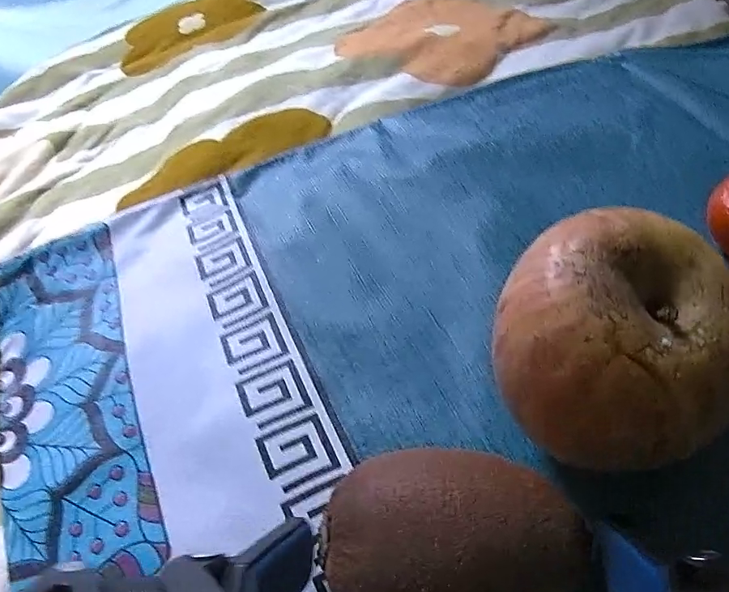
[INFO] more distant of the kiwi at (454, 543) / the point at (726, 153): The point at (726, 153).
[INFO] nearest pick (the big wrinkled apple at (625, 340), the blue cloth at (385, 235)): The big wrinkled apple.
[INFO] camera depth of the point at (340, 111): 68.7 centimeters.
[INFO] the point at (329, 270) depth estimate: 23.9 centimeters.
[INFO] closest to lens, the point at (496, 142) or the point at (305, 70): The point at (496, 142).
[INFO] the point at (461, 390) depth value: 19.1 centimeters.
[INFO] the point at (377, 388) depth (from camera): 19.7 centimeters.
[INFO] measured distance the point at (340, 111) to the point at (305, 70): 12.6 centimeters.
